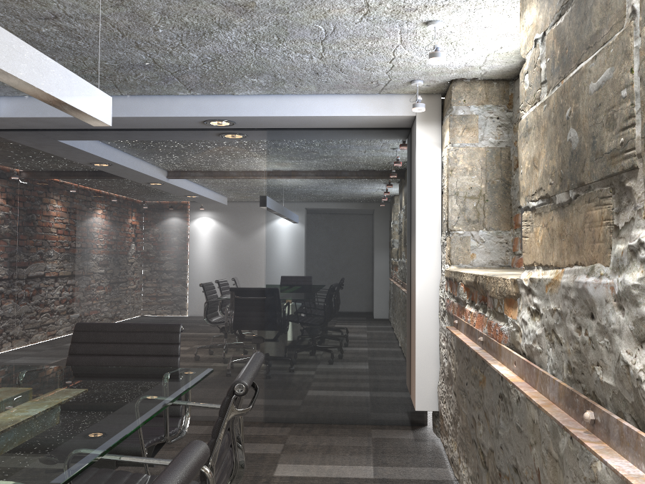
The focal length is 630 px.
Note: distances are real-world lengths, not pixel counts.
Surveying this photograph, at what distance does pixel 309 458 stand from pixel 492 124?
2.15 metres

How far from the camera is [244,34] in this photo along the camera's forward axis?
2916mm

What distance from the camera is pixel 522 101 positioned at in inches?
76.2

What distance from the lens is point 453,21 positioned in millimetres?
2724

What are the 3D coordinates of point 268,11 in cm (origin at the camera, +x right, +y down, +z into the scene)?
(-23, -96, 264)

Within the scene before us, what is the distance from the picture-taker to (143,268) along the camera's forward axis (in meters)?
4.44

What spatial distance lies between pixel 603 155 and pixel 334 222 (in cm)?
312

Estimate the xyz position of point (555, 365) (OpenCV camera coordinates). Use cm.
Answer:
(58, 30, 156)

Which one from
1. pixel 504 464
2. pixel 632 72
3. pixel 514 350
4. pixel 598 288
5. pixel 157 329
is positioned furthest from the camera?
pixel 157 329

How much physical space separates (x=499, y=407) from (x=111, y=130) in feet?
11.1

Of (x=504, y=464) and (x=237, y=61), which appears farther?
(x=237, y=61)

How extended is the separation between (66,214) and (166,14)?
89.1 inches

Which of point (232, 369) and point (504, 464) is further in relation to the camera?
point (232, 369)

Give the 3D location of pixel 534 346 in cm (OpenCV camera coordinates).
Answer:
(58, 29, 174)

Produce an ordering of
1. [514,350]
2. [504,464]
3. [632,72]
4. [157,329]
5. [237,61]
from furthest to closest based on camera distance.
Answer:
[237,61] > [157,329] > [504,464] > [514,350] > [632,72]

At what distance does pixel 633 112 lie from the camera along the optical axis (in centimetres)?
112

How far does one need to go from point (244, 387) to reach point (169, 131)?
3262mm

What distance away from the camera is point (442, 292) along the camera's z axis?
3.78 meters

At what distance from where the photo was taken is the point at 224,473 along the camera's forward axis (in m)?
1.78

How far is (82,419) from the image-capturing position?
165 cm

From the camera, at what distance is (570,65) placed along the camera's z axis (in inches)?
58.3

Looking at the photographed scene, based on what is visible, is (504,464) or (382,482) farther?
(382,482)

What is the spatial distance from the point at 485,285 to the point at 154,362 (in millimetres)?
1408
